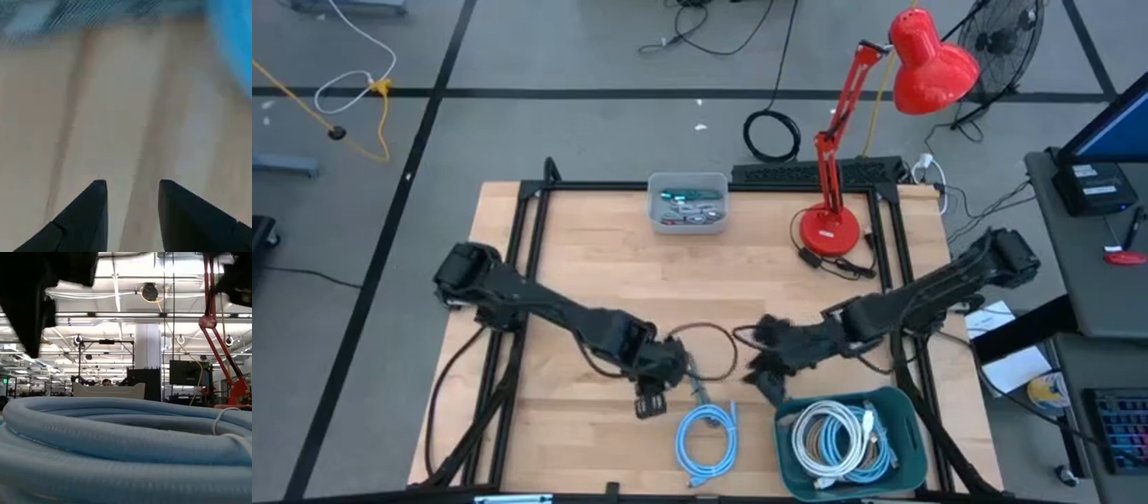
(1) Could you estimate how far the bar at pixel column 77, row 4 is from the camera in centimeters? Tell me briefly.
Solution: Somewhere near 15.8 cm.
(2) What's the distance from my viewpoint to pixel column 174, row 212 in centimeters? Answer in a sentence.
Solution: It's about 8.8 cm away.
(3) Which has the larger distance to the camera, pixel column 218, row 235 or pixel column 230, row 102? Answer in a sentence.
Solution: I think pixel column 230, row 102.
